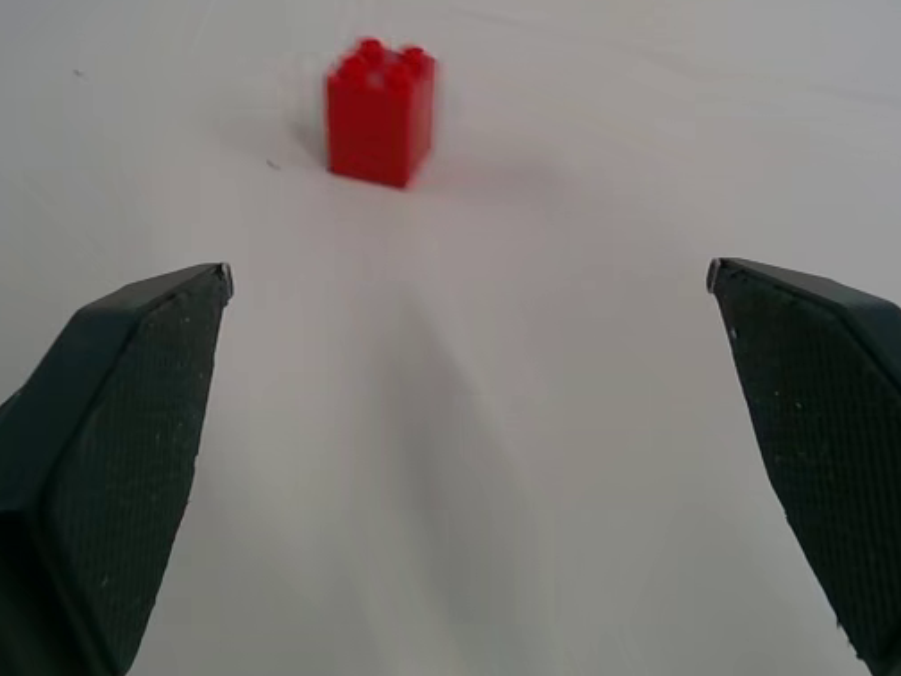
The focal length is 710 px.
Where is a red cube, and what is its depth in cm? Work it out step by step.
Pixel: (379, 92)
Opposite edges: (375, 182), (383, 48)
Size in the image = √((383 - 375)² + (182 - 48)²) = 134 px
Physical size ≈ 4.6 cm
Distance from the camera = focal length · physical size / size in the image = 710 · 4.6 / 134 = 24.4 cm
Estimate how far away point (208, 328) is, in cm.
9.7
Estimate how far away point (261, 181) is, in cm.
25.5
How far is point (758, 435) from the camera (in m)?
0.092
